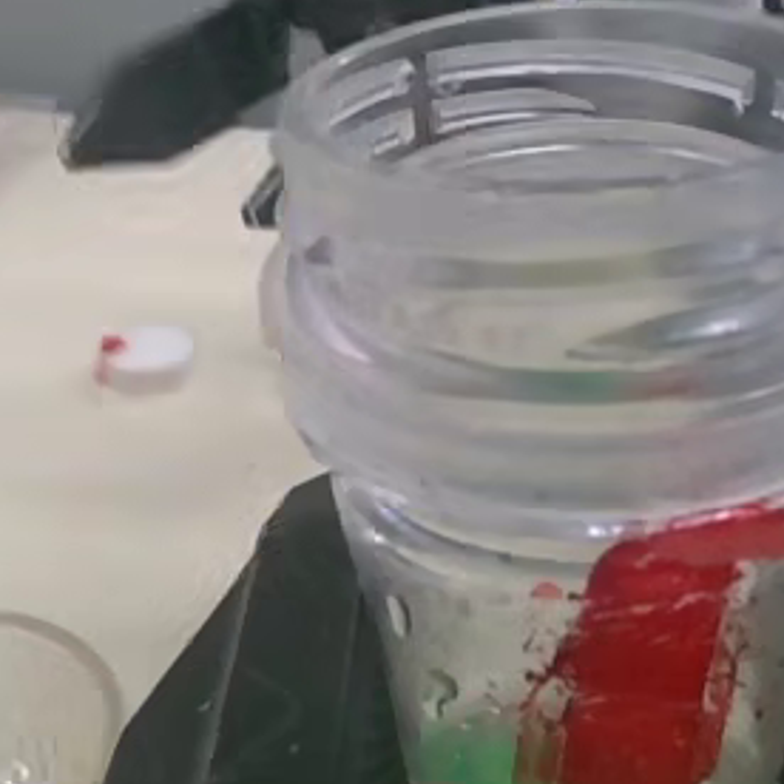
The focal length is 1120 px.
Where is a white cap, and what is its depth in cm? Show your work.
Pixel: (146, 353)
Endpoints: (95, 360), (191, 360)
Size in the image = 191 - 95 = 96 px
Physical size: about 3.7 cm
Depth = focal length * physical size / size in the image = 1120 * 3.7 / 96 = 43.2 cm
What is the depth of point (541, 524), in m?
0.060
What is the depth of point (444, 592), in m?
0.064
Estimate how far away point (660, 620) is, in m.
0.062
